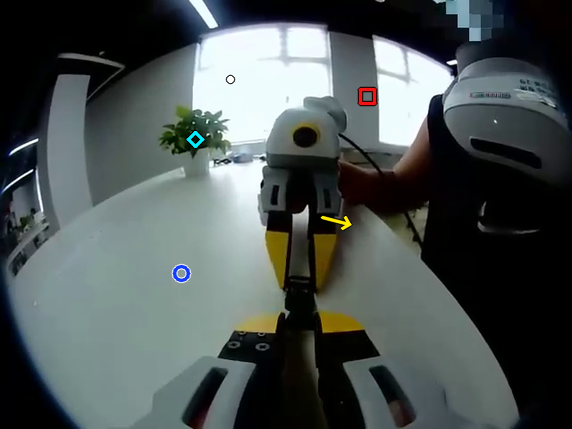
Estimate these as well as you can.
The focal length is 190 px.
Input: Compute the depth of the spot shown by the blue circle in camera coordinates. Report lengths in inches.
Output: 7.0 inches
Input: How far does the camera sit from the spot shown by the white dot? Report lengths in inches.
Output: 69.2 inches
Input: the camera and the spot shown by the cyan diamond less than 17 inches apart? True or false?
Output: false
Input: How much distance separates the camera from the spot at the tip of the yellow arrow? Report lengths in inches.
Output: 10.9 inches
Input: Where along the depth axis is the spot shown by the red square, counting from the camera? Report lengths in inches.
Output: 74.1 inches
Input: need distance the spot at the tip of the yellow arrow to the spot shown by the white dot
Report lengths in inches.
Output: 98.6 inches
